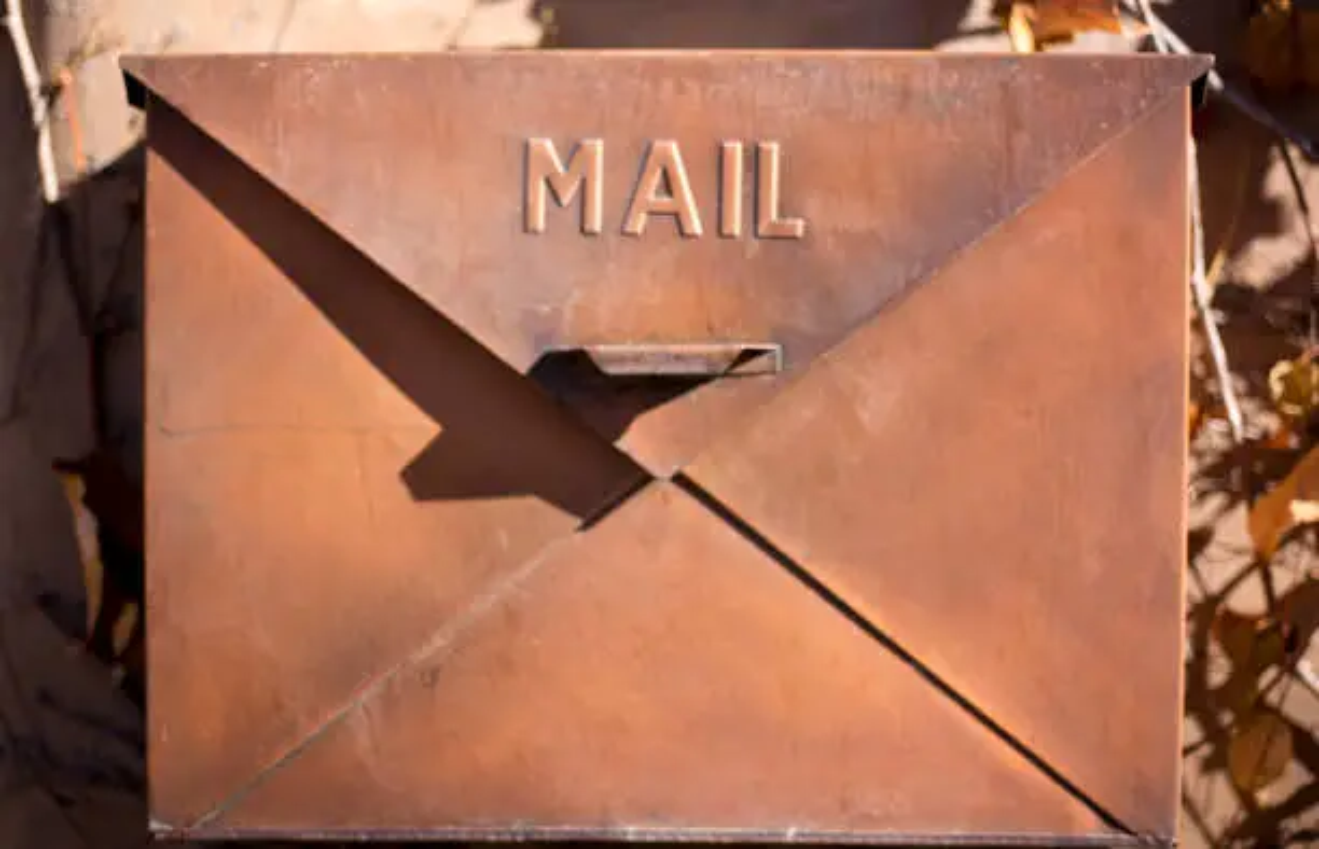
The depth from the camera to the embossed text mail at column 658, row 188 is 62 centimetres.
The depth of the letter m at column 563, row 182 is 62 centimetres.
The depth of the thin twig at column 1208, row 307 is 75 centimetres.
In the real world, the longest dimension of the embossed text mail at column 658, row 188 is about 9 centimetres.
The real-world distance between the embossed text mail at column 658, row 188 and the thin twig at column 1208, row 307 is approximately 25 centimetres.
